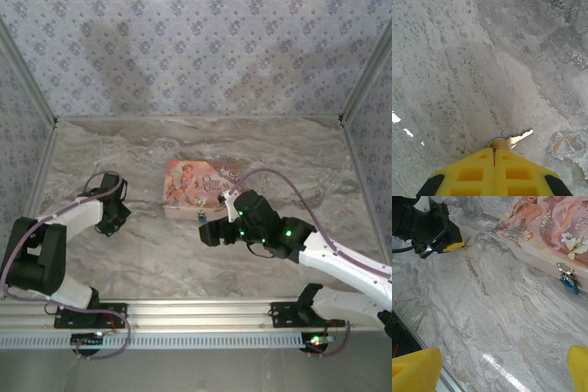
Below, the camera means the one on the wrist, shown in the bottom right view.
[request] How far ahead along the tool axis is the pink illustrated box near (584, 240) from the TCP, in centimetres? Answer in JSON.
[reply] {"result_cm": 11.5}
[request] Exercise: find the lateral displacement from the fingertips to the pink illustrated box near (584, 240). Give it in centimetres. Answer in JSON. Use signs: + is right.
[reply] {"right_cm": 9.0}
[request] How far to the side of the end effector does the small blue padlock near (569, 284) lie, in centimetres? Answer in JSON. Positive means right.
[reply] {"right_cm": 9.1}
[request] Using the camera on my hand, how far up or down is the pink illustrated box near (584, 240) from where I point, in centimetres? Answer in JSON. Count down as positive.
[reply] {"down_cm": -5.1}
